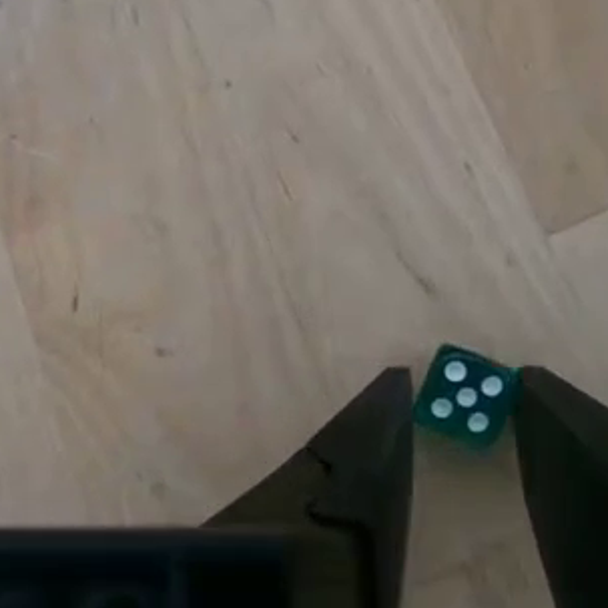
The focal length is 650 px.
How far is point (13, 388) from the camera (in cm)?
11.4
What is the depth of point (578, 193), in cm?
11.5
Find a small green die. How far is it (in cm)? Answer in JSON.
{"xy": [468, 388], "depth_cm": 10.6}
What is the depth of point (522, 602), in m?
0.105
